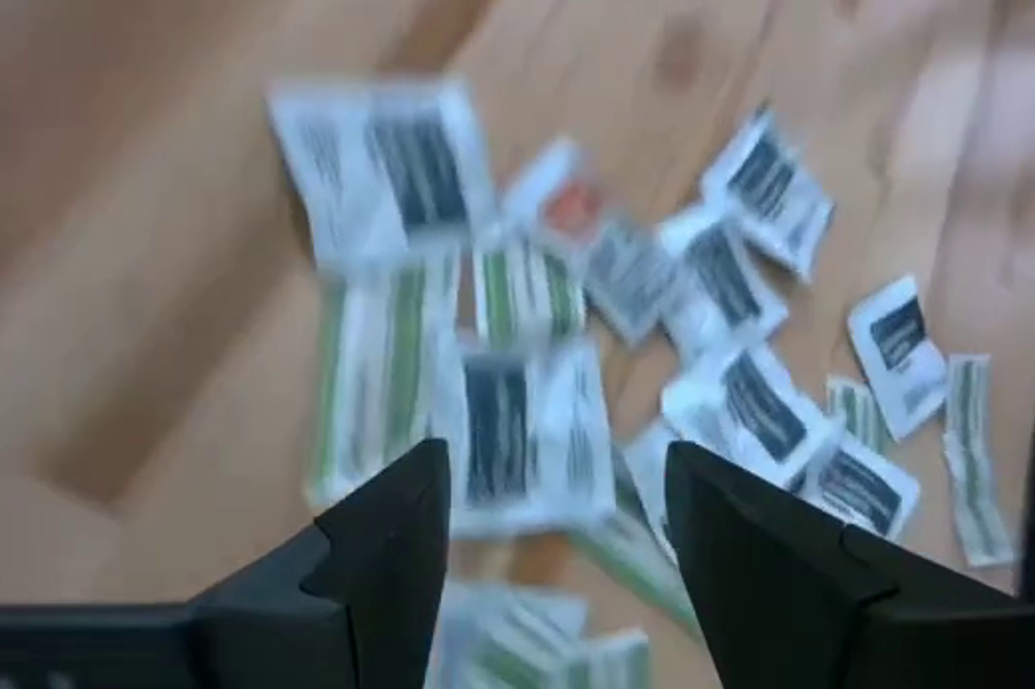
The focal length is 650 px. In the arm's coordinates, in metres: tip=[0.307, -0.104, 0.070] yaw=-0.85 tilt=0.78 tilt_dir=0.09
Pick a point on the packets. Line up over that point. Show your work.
Packets: pixel (505, 398)
Where the gripper would land: (423, 494)
Offset right in the image ~ 0.020 m
Offset up in the image ~ 0.025 m
Image right, in the arm's axes = (cos(yaw), sin(yaw)) = (cos(-0.85), sin(-0.85)) = (0.660, -0.751)
Image up, in the arm's axes = (-sin(yaw), cos(yaw)) = (0.751, 0.660)
Move = offset right * image right + offset up * image up = 0.020 * (0.660, -0.751) + 0.025 * (0.751, 0.660) = (0.032, 0.001) m
New position = tip + move = (0.307, -0.104) + (0.032, 0.001) = (0.339, -0.103) m
Length of the move = sqrt(0.032**2 + 0.001**2) = 0.032 m
Already lined up (within 0.02 m)? 0.032 >= 0.02, so no
